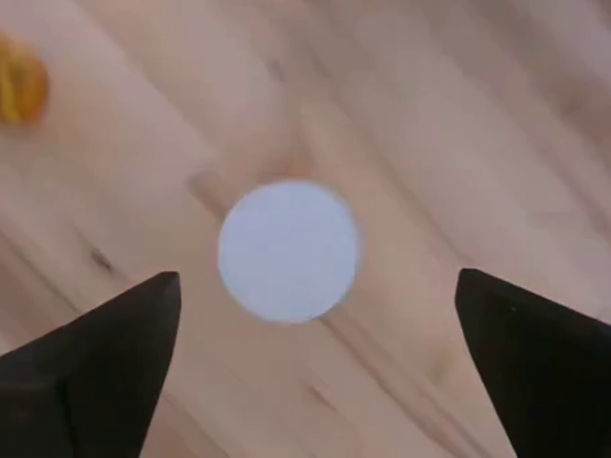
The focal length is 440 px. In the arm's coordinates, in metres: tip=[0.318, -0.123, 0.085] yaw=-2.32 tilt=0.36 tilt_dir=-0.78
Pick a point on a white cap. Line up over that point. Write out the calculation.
White cap: pixel (289, 249)
Spot straight below the gripper: (303, 276)
Error right in the picture ≈ -0.005 m
Error up in the picture ≈ 0.008 m
Picture right, in the arm's axes = (cos(yaw), sin(yaw)) = (cos(-2.32), sin(-2.32)) = (-0.681, -0.732)
Picture up, in the arm's axes = (-sin(yaw), cos(yaw)) = (0.732, -0.681)
Move = error right * picture right + error up * picture up = -0.005 * (-0.681, -0.732) + 0.008 * (0.732, -0.681) = (0.009, -0.002) m
Goal = tip + move = (0.318, -0.123) + (0.009, -0.002) = (0.327, -0.125) m
Length of the move = sqrt(0.009^2 + (-0.002)^2) = 0.009 m
Lined up before the move (within 0.02 m)? 0.009 < 0.02, so yes
